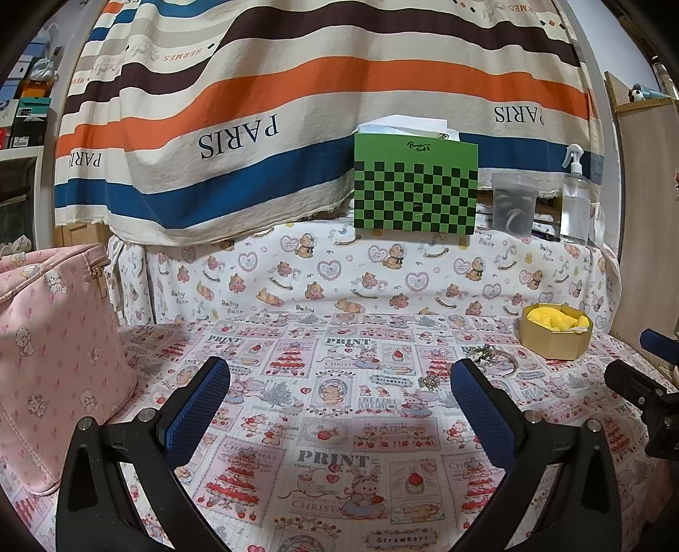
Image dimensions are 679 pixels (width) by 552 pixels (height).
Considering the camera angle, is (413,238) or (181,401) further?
(413,238)

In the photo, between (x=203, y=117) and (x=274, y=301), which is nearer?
(x=203, y=117)

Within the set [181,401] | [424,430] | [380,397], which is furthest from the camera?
[380,397]

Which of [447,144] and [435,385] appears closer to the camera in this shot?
[435,385]

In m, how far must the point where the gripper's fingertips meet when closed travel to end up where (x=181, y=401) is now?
0.080

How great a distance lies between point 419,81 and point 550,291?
44.5cm

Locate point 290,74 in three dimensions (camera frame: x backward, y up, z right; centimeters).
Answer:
(-29.4, 31.5, -7.2)

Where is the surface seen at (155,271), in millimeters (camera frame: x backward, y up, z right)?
(-425, 24, -361)

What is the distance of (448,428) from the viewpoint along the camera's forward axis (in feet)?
0.603

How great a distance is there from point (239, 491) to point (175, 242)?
38.6cm

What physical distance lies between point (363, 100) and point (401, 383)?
1.444ft

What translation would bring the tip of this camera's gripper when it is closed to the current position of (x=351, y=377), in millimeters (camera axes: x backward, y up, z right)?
(-127, -62, 14)

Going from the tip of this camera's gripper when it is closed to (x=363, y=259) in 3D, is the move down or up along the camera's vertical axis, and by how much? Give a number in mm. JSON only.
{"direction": "up", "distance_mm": 70}

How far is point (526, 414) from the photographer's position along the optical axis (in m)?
0.059

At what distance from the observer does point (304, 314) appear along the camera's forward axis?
411 mm

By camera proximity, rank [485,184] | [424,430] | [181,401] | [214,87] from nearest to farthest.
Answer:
[181,401] < [424,430] < [214,87] < [485,184]

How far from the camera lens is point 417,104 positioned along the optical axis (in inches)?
14.37

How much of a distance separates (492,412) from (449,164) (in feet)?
1.071

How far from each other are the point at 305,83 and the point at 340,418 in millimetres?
423

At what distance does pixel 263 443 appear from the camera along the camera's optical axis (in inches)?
6.89

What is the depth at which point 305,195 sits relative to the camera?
38.2 cm

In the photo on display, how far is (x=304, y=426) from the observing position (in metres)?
0.197

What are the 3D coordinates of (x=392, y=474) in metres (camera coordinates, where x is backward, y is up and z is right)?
(-0.149, -0.138, 0.039)

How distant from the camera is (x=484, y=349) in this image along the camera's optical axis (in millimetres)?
298

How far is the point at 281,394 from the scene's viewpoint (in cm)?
23.6

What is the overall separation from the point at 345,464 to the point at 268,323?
0.261 metres

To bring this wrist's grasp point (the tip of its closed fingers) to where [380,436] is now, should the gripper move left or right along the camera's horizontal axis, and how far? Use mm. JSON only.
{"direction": "right", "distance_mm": 35}
